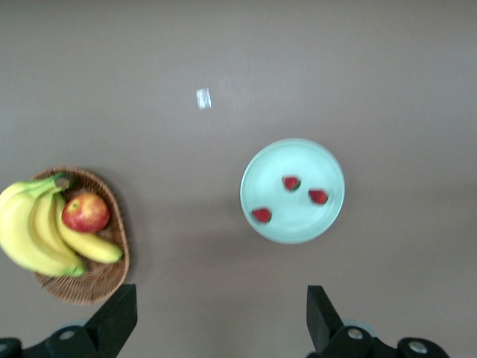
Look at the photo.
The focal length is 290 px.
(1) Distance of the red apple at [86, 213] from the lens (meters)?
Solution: 0.517 m
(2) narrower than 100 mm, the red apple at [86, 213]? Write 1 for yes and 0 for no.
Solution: 1
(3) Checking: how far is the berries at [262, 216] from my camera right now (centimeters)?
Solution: 55.2 cm
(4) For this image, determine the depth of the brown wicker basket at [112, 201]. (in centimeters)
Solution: 54.9 cm
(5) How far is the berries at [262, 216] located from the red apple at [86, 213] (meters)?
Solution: 0.322 m
